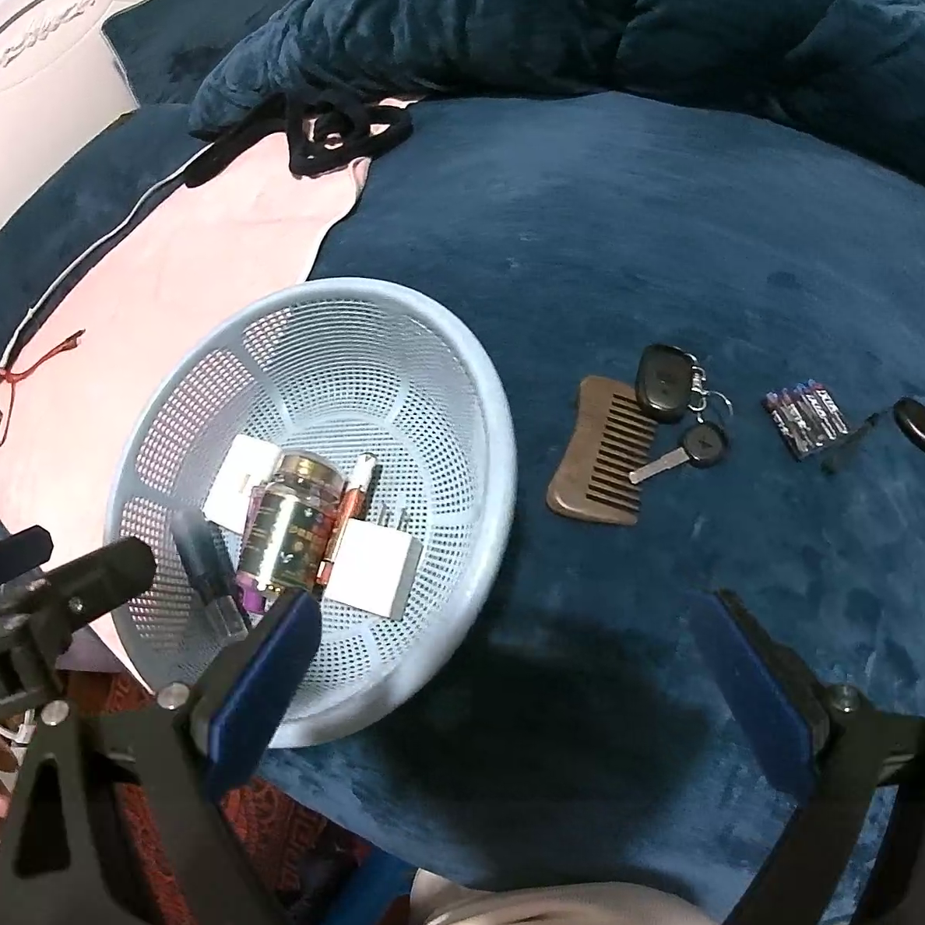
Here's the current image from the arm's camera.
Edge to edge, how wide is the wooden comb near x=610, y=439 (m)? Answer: 0.047 m.
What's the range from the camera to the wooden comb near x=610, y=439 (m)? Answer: 0.273 m.
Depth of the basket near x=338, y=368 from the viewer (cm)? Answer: 30.3 cm.
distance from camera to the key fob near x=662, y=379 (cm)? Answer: 28.1 cm.
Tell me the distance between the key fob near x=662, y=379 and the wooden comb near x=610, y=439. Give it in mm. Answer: 54 mm.
